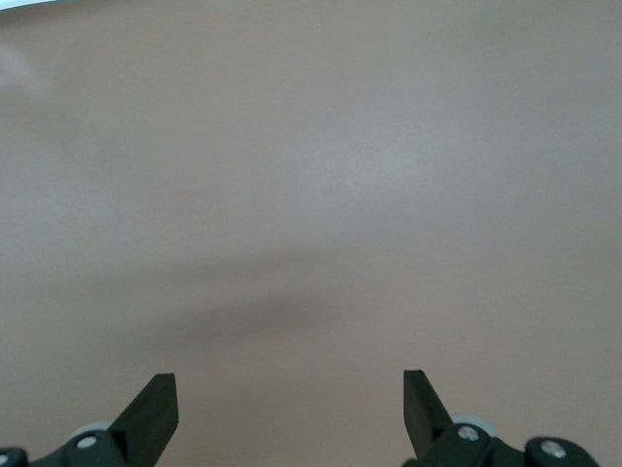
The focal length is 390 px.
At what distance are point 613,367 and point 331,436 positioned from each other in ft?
1.588

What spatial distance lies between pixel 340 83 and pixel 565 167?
1.253ft

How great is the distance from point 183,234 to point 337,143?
0.292 meters

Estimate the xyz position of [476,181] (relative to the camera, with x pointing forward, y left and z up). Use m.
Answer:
(0.612, -0.265, 0.084)

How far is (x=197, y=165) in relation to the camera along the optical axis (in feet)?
2.050

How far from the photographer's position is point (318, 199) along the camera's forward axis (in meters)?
0.623

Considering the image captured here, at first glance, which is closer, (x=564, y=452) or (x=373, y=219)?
(x=564, y=452)

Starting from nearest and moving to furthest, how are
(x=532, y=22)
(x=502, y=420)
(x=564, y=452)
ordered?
(x=564, y=452) < (x=532, y=22) < (x=502, y=420)

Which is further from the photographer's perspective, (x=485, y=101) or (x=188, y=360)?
(x=188, y=360)

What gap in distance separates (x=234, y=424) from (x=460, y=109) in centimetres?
64.0

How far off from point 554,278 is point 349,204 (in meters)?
0.357

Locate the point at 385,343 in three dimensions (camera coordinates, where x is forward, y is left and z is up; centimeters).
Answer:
(63.6, -12.4, -18.3)

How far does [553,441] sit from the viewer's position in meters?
0.099

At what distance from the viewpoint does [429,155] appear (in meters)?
0.612

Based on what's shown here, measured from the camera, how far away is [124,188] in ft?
2.072

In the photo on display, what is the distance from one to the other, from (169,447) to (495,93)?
79.9cm

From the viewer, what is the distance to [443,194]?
0.616 m

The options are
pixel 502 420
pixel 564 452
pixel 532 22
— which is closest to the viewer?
pixel 564 452

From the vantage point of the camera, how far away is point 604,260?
615 millimetres

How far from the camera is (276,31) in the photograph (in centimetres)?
60.6

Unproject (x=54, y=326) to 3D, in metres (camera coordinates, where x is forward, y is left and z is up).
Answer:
(0.650, 0.432, -0.157)

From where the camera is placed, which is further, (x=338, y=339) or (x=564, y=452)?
(x=338, y=339)

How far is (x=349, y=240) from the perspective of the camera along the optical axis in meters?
0.626
